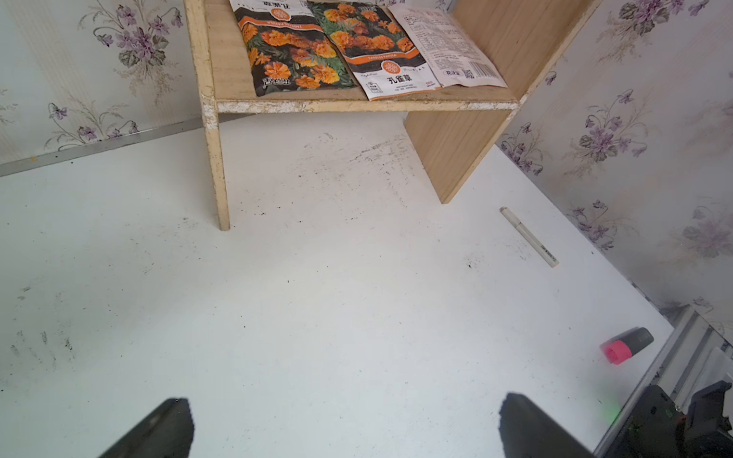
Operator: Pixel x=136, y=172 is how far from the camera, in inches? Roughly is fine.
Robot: Roughly 18 inches.
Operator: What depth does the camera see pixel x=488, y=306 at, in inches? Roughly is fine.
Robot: That's 21 inches.
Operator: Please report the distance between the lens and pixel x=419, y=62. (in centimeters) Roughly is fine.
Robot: About 42 centimeters from the camera.
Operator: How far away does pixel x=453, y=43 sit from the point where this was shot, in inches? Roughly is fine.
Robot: I'd estimate 18 inches.
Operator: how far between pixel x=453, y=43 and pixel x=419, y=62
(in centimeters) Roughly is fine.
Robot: My estimate is 9 centimeters.
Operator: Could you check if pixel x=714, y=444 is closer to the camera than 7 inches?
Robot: Nope
